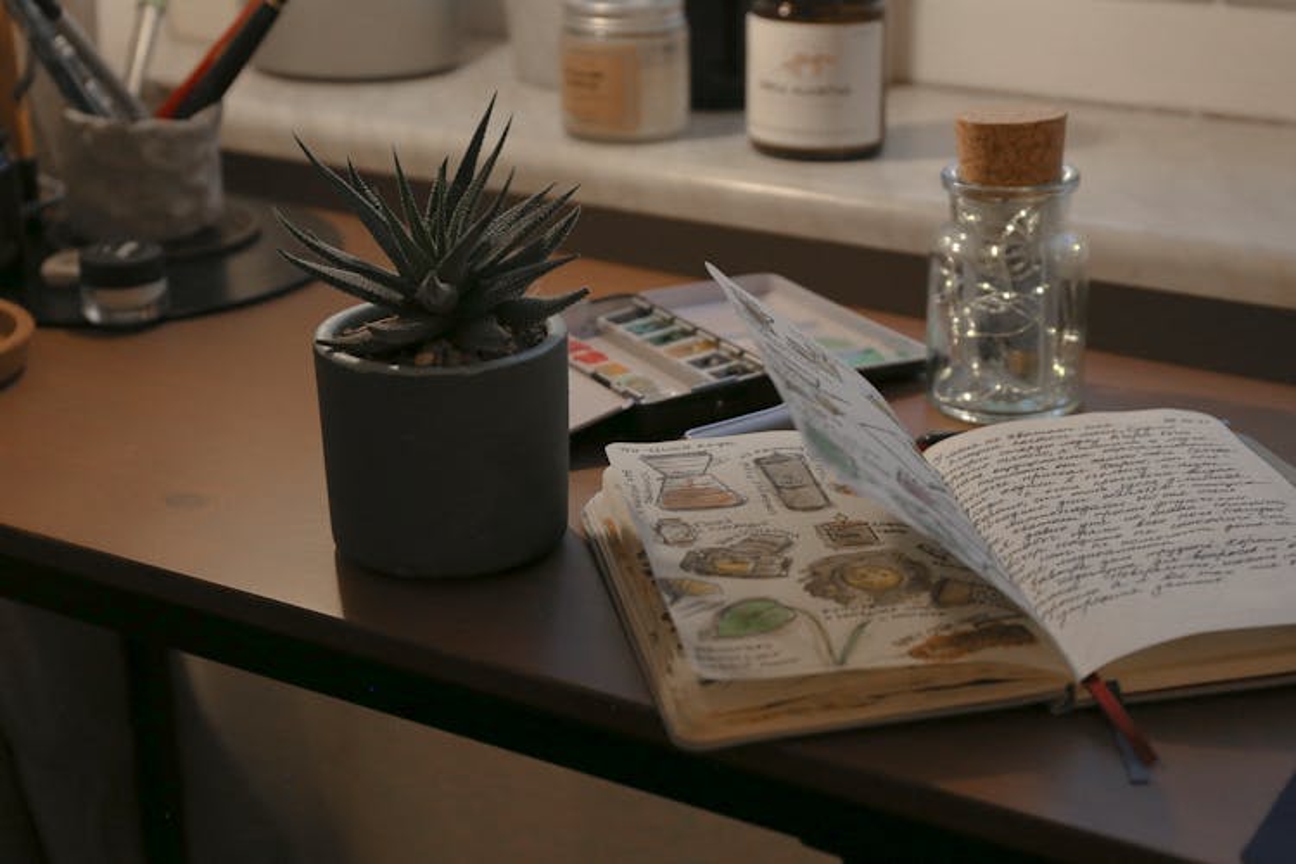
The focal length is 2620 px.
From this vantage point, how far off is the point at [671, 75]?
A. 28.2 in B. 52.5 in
B. 52.5 in
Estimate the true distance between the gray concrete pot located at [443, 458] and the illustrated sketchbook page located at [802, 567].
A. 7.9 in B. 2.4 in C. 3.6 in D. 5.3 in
D. 5.3 in
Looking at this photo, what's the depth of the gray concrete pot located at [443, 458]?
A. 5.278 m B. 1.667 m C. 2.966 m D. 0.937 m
D. 0.937 m
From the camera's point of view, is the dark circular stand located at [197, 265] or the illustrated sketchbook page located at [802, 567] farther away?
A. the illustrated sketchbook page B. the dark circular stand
B. the dark circular stand
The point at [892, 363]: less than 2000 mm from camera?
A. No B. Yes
B. Yes
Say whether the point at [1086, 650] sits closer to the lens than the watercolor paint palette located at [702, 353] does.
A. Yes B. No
A. Yes
